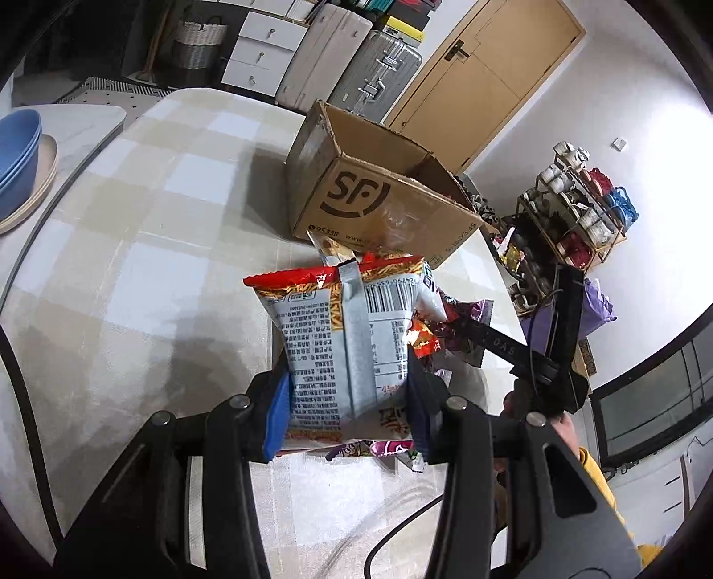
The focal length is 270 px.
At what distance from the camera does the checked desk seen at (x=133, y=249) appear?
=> 7.6 inches.
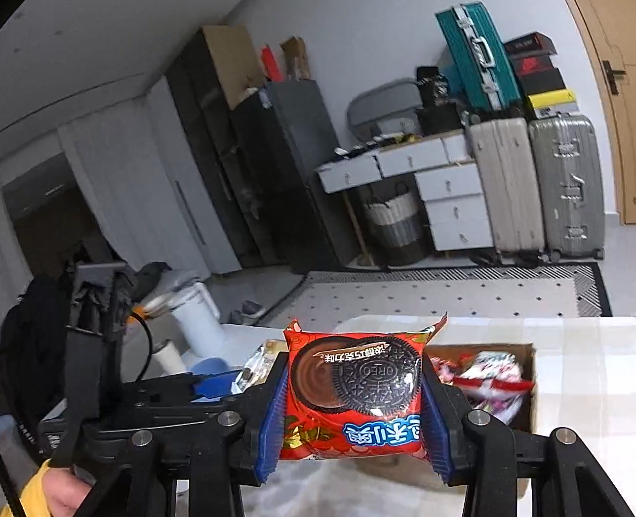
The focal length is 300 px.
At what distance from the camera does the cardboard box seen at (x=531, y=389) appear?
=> 9.2 inches.
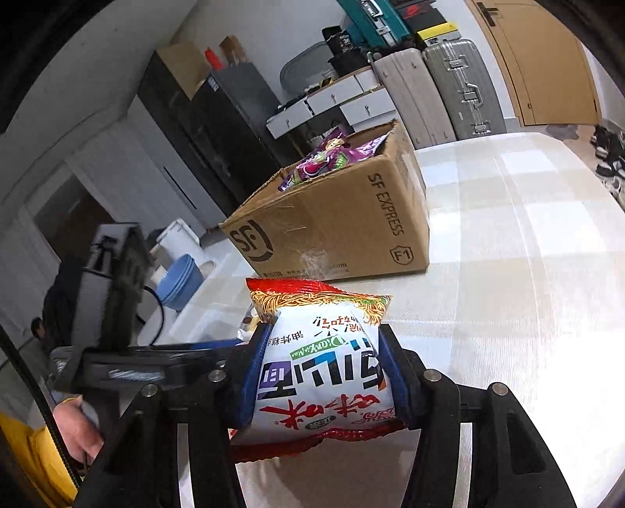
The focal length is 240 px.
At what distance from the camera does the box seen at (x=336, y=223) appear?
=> 7.9 inches.
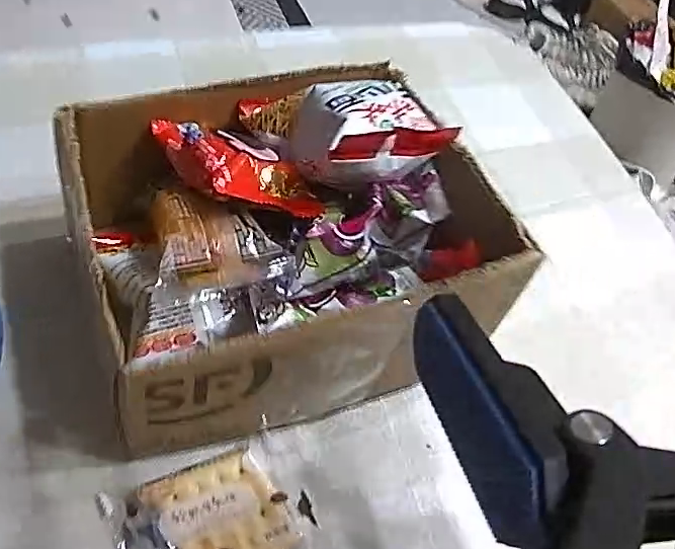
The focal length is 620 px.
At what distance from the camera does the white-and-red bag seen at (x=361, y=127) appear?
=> 12.0 inches.
